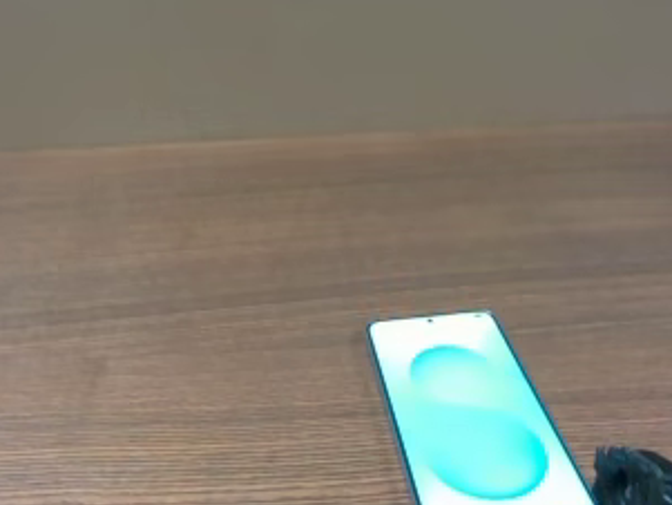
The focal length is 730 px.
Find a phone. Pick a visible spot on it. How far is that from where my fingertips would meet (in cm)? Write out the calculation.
Where the fingertips would meet: at (266, 482), depth ≈ 9.5 cm
Phone: at (492, 477), depth ≈ 29.9 cm
Ahead = object depth - fingertip depth = 29.9 - 9.5 = 20.4 cm
Right of the fingertips ≈ 9.1 cm
Down from the fingertips ≈ 7.0 cm
Total distance = sqrt(ahead^2 + right^2 + down^2) = sqrt(20.4^2 + 9.1^2 + 7.0^2) = 23.4 cm
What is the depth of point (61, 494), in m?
0.309
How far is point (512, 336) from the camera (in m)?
0.386
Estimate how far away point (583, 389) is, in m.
0.348
